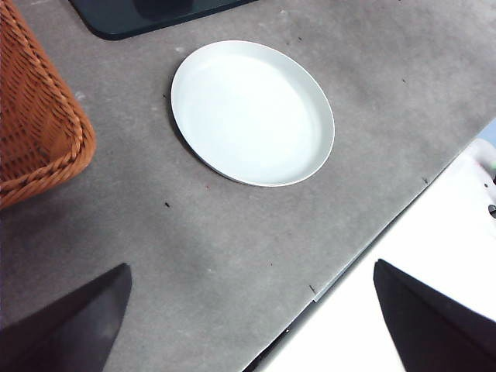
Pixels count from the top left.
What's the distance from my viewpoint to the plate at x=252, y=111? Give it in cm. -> 39.8 cm
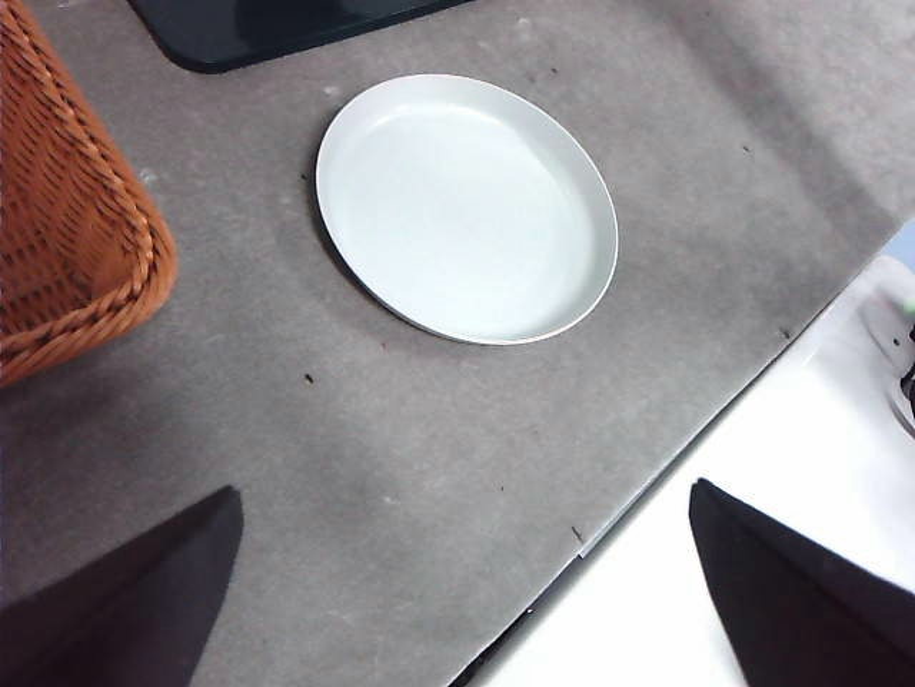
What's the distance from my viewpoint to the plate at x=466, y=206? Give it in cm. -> 39.8 cm
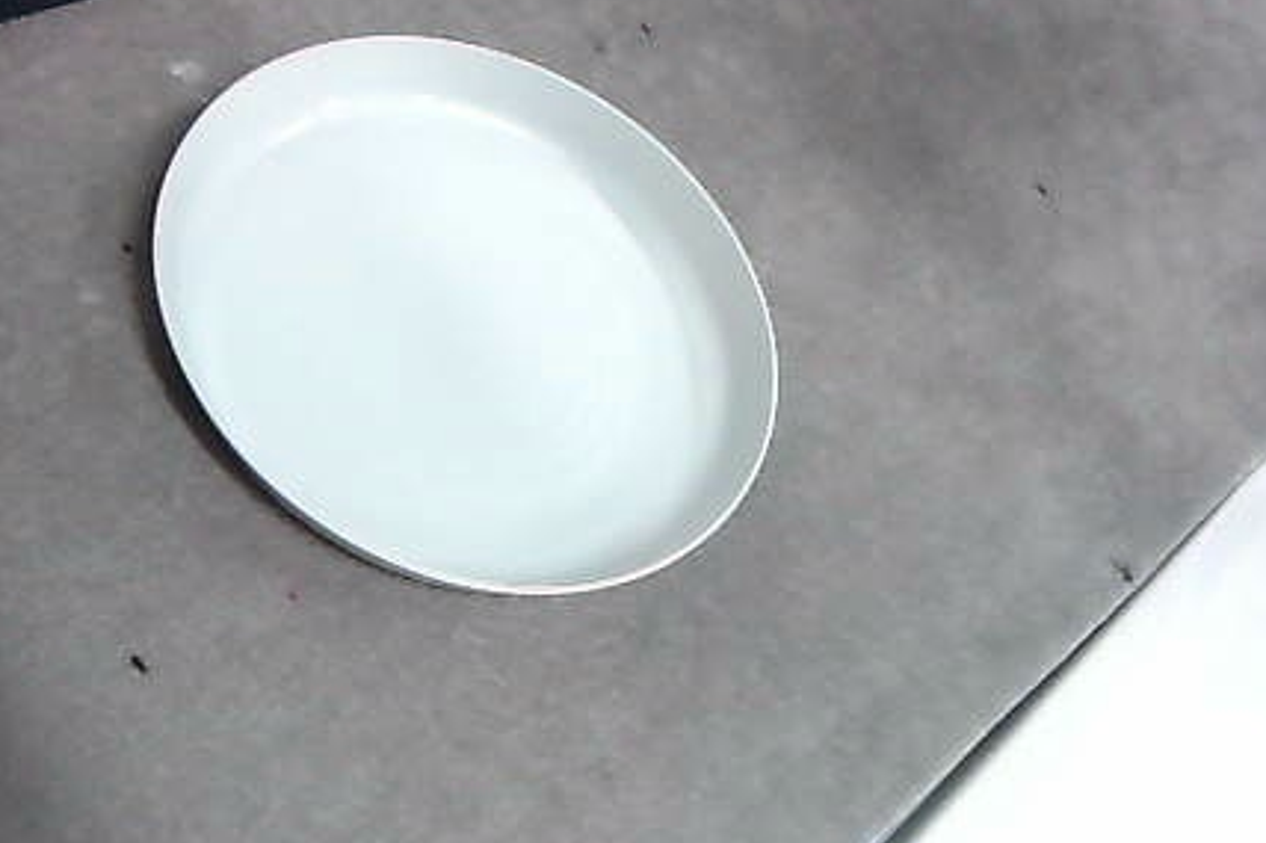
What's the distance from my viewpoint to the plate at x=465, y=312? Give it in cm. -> 39.9 cm
